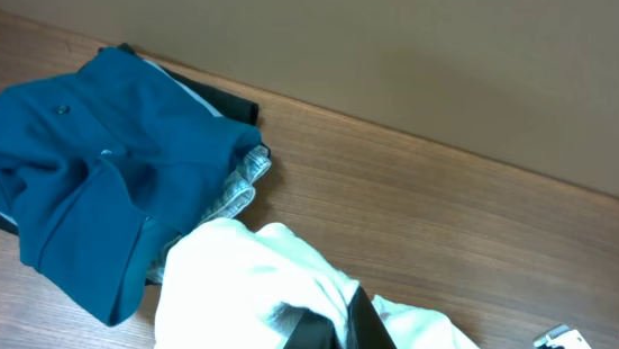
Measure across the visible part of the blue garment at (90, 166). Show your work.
Physical size ≈ 24.2 cm
Opposite edges: (21, 259), (161, 73)
Apparent size = sqrt((161 - 21)^2 + (259 - 73)^2) = 233 px
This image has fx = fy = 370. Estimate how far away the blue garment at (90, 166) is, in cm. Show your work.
Distance from the camera = focal length * physical size / apparent size = 370 * 24.2 / 233 = 38.4 cm
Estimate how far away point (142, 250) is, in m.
0.325
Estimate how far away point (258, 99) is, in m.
0.555
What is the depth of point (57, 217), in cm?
31.9
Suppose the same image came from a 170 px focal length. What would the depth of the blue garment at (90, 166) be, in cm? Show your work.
Distance from the camera = focal length * physical size / apparent size = 170 * 24.2 / 233 = 17.7 cm
